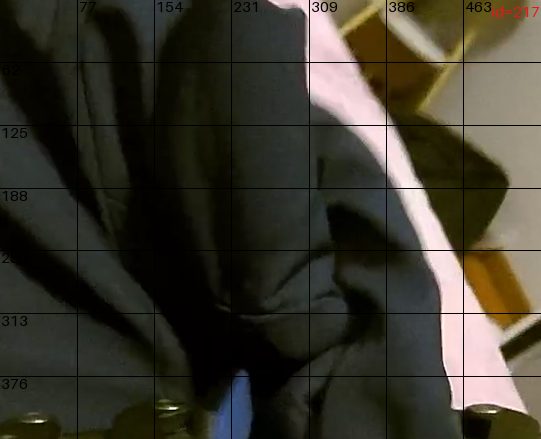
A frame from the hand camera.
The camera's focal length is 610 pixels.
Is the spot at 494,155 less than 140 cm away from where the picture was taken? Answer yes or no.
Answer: No
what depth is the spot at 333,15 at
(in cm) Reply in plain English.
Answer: Looks like 222 cm.
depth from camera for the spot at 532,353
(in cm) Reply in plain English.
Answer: 145 cm, roughly.
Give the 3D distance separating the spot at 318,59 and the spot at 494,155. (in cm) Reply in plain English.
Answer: I get 153 cm.
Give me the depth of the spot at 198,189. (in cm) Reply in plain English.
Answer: Its depth is about 16 cm.
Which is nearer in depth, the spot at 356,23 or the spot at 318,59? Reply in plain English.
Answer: the spot at 318,59
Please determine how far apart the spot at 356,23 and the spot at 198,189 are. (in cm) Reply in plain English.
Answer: I get 195 cm.
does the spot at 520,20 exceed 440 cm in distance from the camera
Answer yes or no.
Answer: No
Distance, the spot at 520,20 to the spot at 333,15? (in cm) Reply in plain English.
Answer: It comes to 70 cm.
